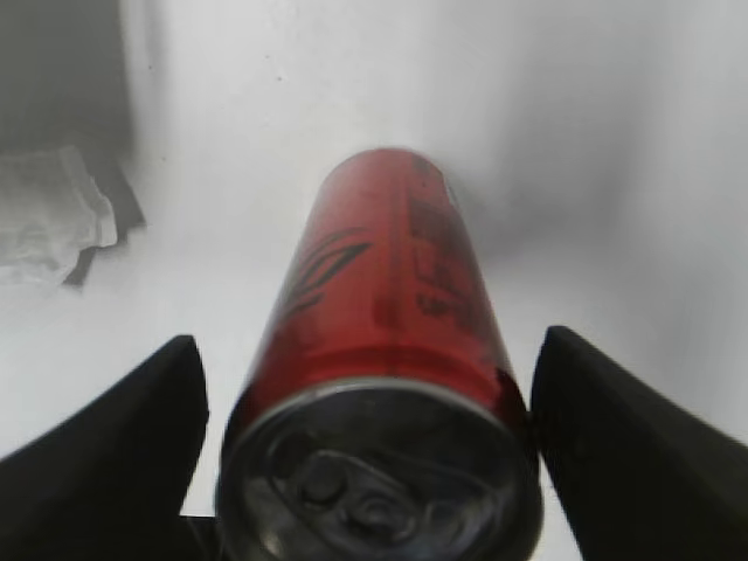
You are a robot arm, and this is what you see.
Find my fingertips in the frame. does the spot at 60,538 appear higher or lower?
Lower.
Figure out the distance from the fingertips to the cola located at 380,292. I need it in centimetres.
2.4 cm.
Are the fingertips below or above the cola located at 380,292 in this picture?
Below.
